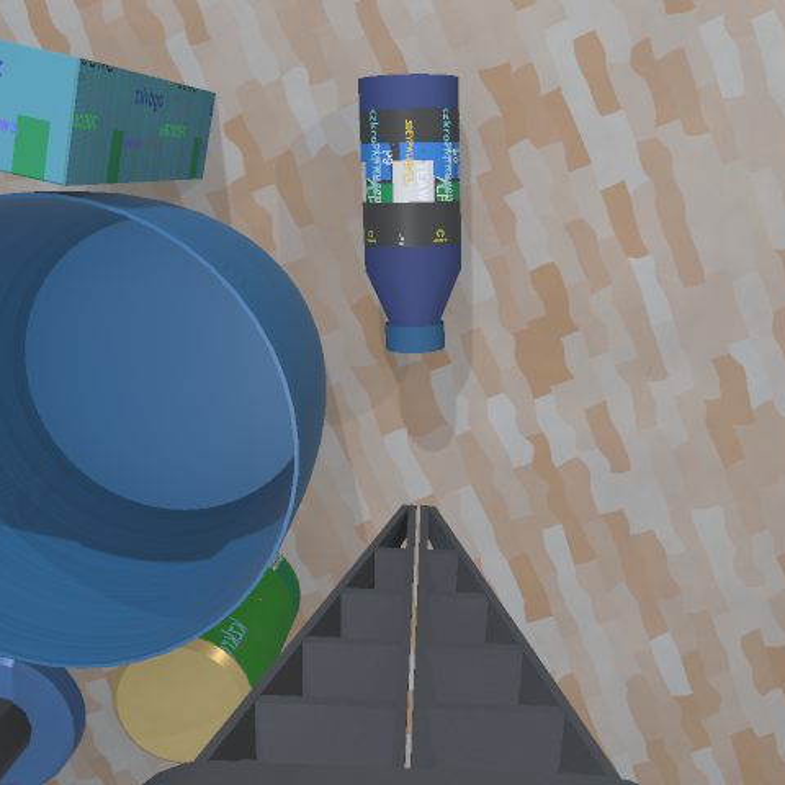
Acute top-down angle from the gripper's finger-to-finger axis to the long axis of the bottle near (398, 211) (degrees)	86
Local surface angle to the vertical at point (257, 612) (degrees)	0
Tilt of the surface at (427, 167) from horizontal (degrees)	24
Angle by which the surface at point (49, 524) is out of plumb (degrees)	8
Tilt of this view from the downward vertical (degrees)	15
